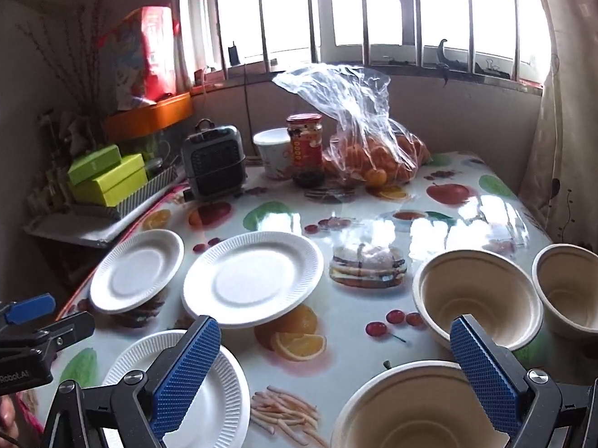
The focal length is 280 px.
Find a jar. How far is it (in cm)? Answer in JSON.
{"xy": [302, 126], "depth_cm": 46.1}
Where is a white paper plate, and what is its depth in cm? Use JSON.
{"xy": [255, 277], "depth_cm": 32.9}
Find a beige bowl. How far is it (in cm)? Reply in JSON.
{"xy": [415, 443], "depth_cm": 16.5}
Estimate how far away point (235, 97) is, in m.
0.713
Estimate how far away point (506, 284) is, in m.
0.245
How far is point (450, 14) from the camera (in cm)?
53.6
